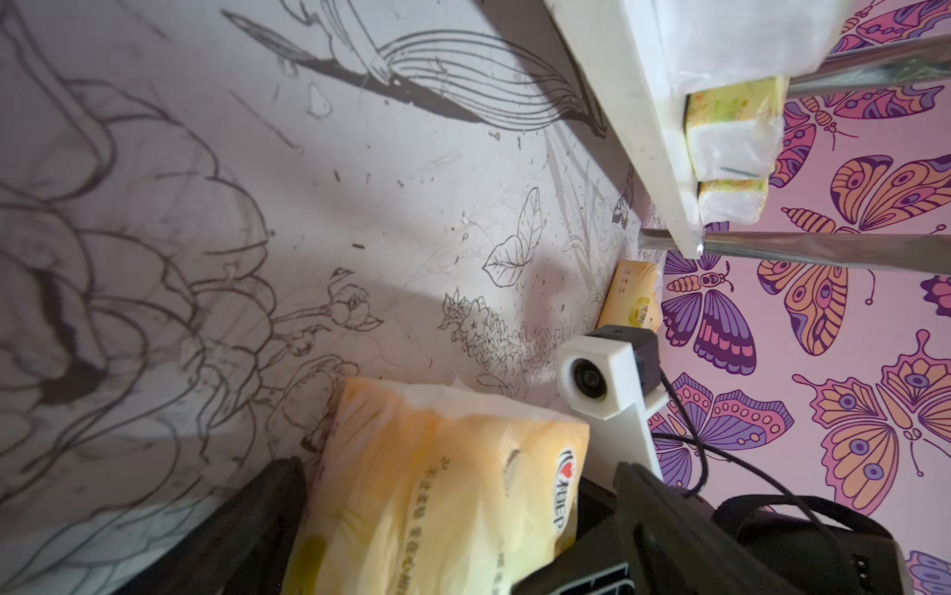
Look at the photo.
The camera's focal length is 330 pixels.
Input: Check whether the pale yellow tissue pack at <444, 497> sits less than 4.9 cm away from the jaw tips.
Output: yes
